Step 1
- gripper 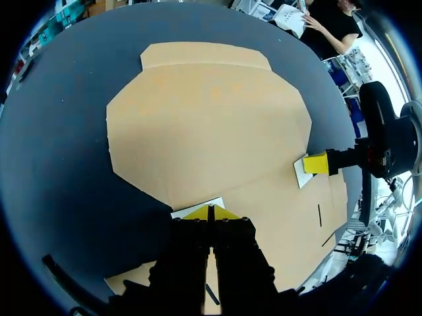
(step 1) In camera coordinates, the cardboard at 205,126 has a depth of 4.7in.
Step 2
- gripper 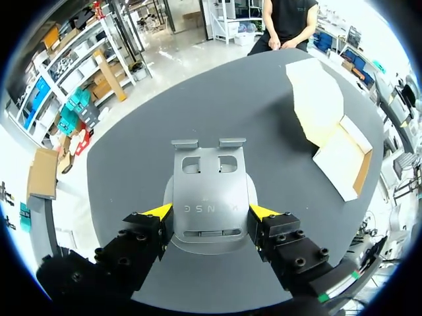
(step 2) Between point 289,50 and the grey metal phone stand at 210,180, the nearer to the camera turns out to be the grey metal phone stand at 210,180.
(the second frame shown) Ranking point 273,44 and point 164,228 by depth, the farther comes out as point 273,44.
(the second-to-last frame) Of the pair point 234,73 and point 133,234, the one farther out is point 234,73.
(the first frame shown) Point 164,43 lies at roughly 4.8in from the camera.
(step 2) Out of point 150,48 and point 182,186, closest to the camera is point 182,186.
